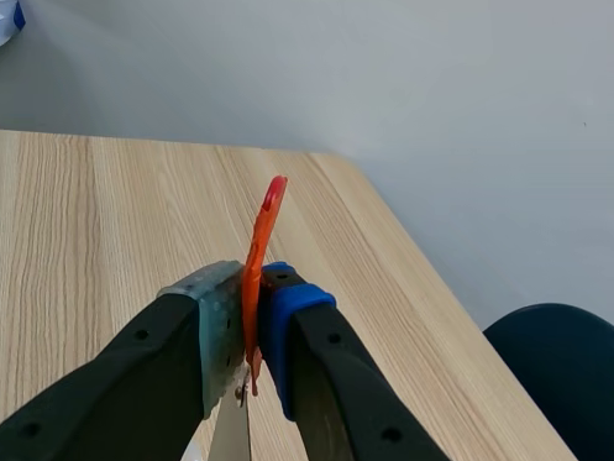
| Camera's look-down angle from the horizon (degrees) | 35 degrees |
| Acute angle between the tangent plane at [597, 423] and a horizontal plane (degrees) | 58 degrees |
